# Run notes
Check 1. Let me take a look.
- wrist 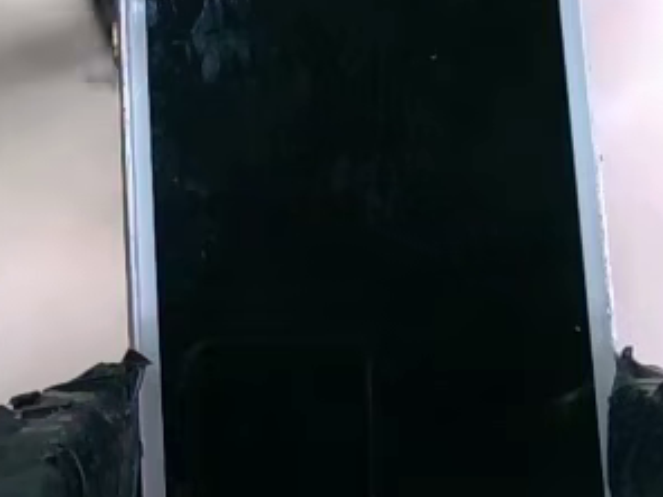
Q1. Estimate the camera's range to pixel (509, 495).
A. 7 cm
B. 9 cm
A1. B. 9 cm

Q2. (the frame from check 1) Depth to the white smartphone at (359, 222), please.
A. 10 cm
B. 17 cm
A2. A. 10 cm

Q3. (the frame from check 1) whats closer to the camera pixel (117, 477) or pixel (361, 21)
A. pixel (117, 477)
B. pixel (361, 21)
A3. A. pixel (117, 477)

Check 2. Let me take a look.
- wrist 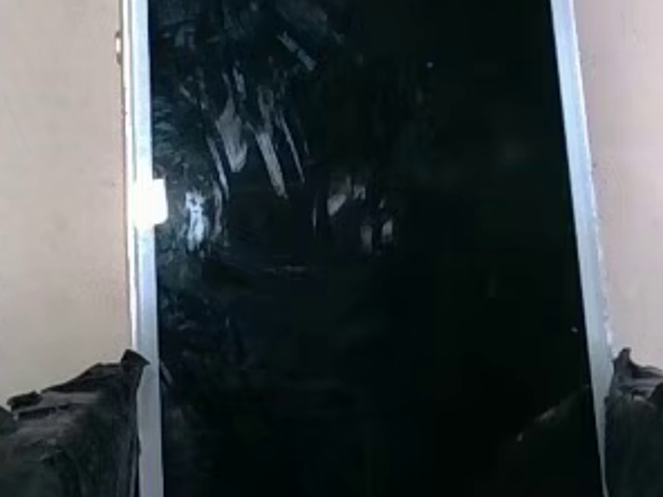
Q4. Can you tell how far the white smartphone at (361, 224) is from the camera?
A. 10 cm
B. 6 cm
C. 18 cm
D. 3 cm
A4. A. 10 cm

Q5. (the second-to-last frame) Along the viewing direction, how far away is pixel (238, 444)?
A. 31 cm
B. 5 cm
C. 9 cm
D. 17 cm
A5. C. 9 cm

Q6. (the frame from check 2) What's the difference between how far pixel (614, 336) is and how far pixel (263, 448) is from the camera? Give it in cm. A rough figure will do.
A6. 3 cm

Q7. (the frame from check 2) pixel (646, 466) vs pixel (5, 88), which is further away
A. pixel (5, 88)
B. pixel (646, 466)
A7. A. pixel (5, 88)

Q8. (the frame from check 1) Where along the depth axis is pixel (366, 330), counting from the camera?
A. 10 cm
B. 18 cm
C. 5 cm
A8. A. 10 cm

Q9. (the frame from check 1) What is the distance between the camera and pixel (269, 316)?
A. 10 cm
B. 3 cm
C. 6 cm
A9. A. 10 cm

